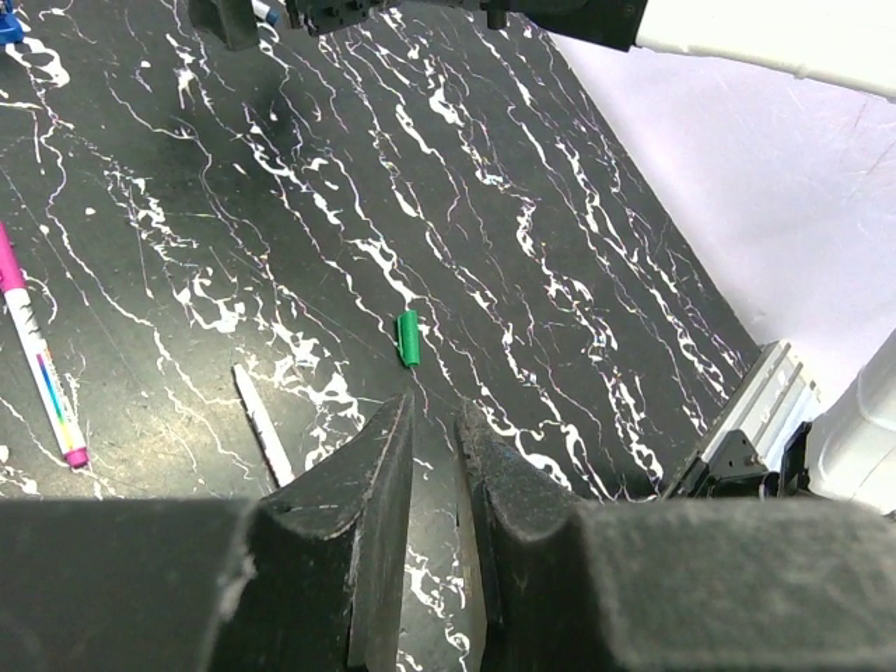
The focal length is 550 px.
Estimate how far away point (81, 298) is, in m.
0.311
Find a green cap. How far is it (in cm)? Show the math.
Location: (409, 332)
Edges: (408, 311), (408, 366)
Size in the image = 366 − 311 = 55 px
Physical size ≈ 4.1 cm
Depth = focal length × physical size / size in the image = 550 × 4.1 / 55 = 41.0 cm
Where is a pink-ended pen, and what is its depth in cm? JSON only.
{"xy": [58, 405], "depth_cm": 28.0}
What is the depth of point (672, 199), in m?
0.678
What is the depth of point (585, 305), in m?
0.530
